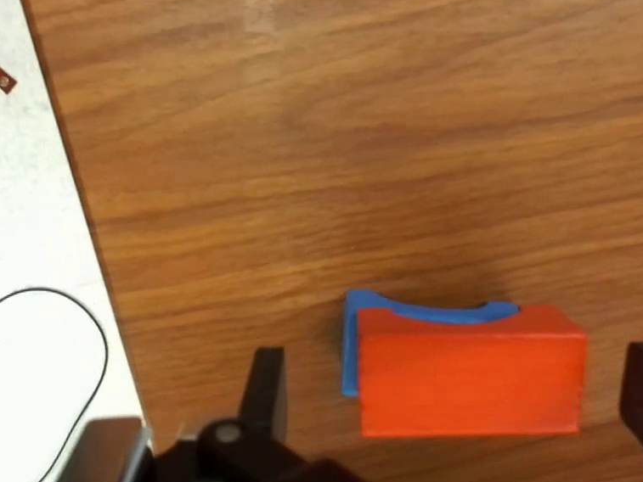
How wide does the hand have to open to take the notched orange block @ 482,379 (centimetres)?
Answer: 3.2 centimetres
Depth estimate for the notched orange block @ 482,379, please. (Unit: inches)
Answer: 6.9 inches
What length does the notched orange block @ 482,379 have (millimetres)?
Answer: 62 millimetres
